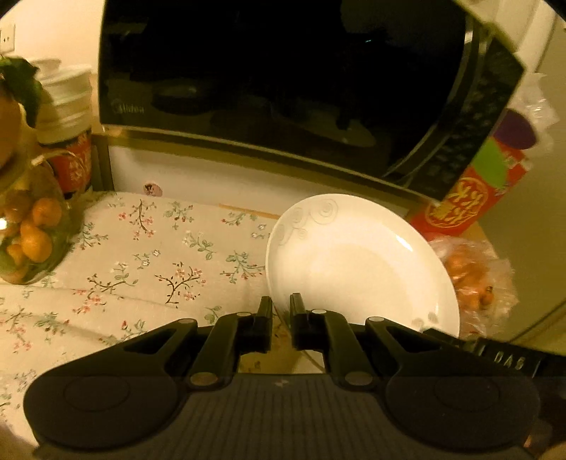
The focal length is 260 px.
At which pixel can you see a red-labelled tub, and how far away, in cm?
[67, 134], 19.9 cm

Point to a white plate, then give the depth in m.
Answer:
[357,265], 0.211 m

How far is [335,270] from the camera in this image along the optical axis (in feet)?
0.67

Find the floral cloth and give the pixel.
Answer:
[141,255]

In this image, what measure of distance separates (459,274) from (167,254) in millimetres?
551

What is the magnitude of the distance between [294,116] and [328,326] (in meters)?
0.20

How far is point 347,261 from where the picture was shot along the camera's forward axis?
211 mm

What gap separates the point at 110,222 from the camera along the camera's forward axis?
0.27 meters

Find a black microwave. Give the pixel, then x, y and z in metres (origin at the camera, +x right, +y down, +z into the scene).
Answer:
[283,78], at (0.002, -0.139, 0.196)

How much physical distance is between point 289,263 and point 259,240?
0.14 meters

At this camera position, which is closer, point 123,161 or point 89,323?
point 89,323

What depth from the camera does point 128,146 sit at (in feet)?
0.94

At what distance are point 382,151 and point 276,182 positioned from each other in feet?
0.48

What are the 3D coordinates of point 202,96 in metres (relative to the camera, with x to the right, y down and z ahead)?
(-0.071, -0.131, 0.207)

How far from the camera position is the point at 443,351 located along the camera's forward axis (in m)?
0.06

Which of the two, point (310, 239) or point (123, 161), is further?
point (123, 161)

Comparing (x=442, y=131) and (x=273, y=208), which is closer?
(x=442, y=131)

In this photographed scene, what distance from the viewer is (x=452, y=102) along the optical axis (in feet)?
0.61

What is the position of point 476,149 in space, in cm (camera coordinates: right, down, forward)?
(24.3, -11.2, 24.4)

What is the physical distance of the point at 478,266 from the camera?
0.46m

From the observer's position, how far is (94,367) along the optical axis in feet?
0.17
